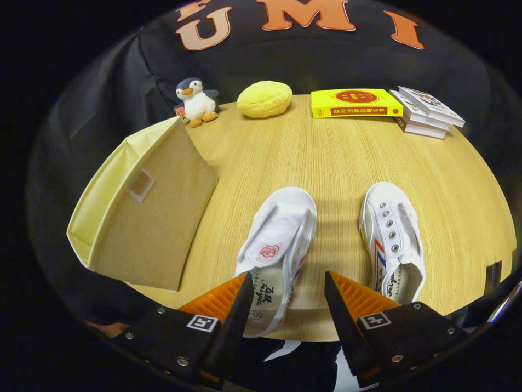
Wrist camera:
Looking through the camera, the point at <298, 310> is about 7.6 inches away.
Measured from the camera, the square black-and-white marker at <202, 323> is 2.5 inches away.
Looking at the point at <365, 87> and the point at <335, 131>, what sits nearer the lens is the point at <335, 131>.
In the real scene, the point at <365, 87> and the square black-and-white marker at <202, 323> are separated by 32.6 inches, point to point.
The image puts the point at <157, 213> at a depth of 8.8 inches.
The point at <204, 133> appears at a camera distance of 21.8 inches.
